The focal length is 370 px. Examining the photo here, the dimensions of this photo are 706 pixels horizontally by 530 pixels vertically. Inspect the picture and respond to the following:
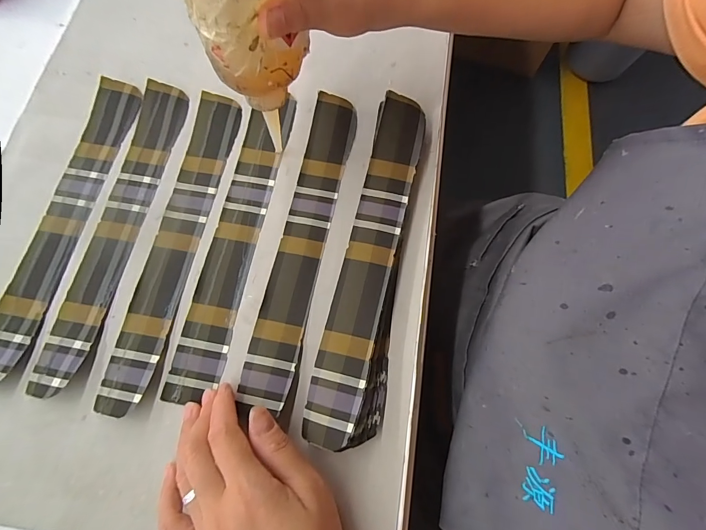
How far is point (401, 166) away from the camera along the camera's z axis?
0.284 metres

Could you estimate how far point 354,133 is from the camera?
12.38 inches

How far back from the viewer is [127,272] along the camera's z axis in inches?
10.97

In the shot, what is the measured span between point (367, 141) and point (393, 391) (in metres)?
0.202

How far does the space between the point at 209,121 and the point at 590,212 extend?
0.971 feet

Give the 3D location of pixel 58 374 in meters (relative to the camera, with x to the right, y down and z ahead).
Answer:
(-0.200, 0.074, 0.248)

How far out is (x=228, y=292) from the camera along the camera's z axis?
27.5 centimetres

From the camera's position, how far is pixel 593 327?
18.7 centimetres

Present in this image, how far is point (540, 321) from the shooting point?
0.215m

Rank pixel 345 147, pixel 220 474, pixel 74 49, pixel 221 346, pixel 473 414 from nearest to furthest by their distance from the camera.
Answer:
pixel 220 474 → pixel 473 414 → pixel 221 346 → pixel 345 147 → pixel 74 49

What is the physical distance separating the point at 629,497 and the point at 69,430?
0.321m

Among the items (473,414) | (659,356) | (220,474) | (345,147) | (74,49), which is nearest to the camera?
(659,356)

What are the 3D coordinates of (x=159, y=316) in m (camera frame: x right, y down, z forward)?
(-0.142, 0.037, 0.268)

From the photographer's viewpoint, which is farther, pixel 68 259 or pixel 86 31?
pixel 86 31

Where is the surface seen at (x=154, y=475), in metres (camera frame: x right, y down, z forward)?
(-0.127, 0.135, 0.235)

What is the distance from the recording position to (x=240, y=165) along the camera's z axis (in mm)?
307

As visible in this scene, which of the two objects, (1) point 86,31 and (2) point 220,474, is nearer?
(2) point 220,474

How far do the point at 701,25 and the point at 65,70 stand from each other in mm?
480

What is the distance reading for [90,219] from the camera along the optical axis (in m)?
0.291

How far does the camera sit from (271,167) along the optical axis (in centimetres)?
30.7

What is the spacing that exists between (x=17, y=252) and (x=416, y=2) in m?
0.346

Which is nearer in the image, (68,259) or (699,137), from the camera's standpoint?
(699,137)

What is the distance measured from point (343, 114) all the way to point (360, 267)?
14.2 centimetres
